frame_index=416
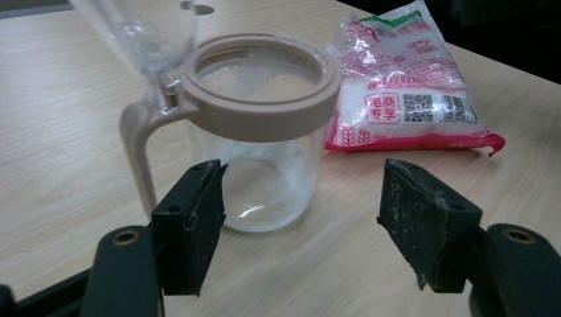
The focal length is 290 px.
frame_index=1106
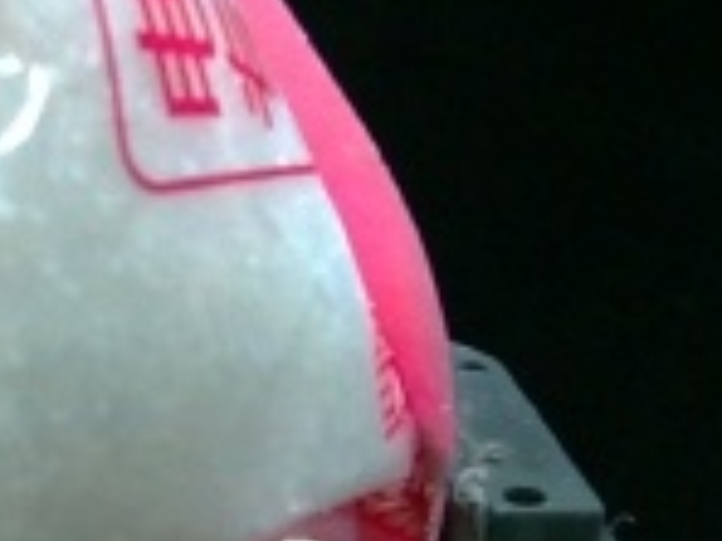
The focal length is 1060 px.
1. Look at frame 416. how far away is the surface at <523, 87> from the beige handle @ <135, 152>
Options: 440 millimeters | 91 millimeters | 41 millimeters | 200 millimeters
440 millimeters
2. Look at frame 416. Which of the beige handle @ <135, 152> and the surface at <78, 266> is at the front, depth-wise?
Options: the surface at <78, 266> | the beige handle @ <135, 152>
the beige handle @ <135, 152>
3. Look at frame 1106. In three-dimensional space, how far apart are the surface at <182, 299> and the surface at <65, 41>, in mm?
16 millimeters
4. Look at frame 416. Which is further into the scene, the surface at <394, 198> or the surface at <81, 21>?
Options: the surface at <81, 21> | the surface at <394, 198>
the surface at <81, 21>
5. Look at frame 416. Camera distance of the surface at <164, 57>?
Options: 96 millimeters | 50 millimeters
96 millimeters
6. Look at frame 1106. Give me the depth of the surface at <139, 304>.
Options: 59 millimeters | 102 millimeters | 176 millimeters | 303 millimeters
59 millimeters
